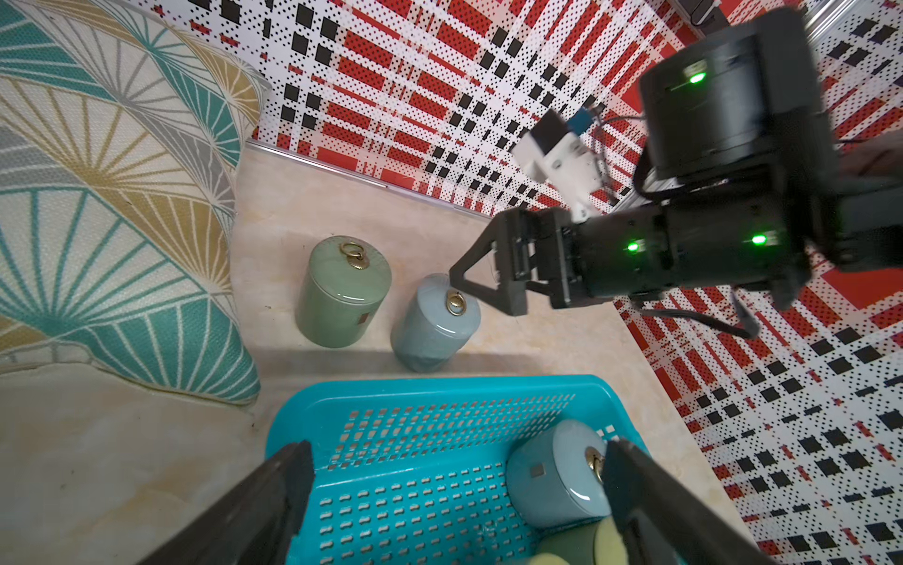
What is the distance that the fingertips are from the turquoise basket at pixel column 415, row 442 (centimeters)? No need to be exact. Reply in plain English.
The turquoise basket at pixel column 415, row 442 is 22 cm away.
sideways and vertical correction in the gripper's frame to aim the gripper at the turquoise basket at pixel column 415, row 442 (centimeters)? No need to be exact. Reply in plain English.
Go 4 cm left and 17 cm down.
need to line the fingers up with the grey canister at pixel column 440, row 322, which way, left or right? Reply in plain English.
The answer is left.
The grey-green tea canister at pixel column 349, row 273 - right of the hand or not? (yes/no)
no
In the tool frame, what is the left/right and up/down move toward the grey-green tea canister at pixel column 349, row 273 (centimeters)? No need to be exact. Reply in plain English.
You'd move 10 cm left and 4 cm down.
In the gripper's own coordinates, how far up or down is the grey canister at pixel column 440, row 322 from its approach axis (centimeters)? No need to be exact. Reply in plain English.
Move 10 cm down.
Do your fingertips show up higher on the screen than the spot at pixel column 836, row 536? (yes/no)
Yes.
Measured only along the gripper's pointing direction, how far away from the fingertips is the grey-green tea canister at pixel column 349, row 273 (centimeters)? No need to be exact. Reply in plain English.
21 cm from the fingertips.
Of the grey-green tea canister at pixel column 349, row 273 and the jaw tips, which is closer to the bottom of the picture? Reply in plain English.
The jaw tips are closer to the bottom edge than the grey-green tea canister at pixel column 349, row 273.
